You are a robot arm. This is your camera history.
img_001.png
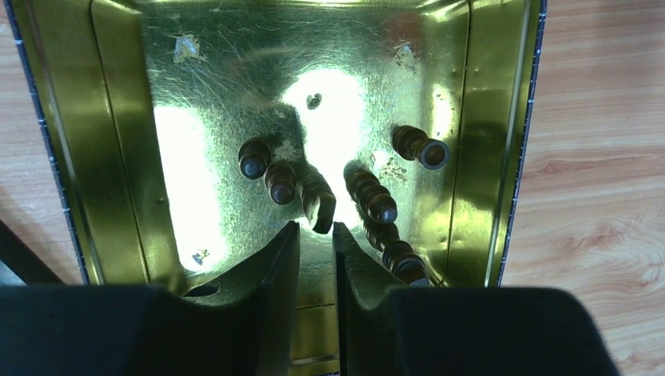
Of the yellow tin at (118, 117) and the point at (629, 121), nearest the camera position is the yellow tin at (118, 117).
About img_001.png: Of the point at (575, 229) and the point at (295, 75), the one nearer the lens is the point at (295, 75).
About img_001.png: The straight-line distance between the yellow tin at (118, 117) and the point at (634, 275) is 340 mm.
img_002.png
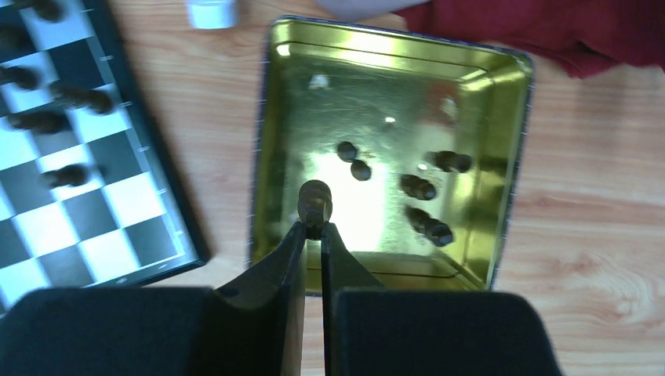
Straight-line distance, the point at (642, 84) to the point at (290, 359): 356 mm.
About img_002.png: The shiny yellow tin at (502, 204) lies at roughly 229 mm from the camera.
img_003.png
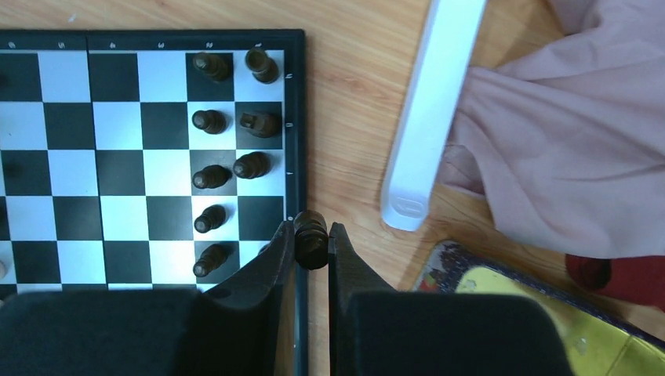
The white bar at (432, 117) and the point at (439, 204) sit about 66 mm from each other.
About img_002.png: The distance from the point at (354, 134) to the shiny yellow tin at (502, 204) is 115 mm.
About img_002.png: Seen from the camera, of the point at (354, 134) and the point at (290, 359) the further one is the point at (354, 134).
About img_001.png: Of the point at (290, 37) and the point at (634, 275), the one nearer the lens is the point at (290, 37).
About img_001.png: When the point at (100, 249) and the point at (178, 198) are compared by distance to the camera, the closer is the point at (100, 249).
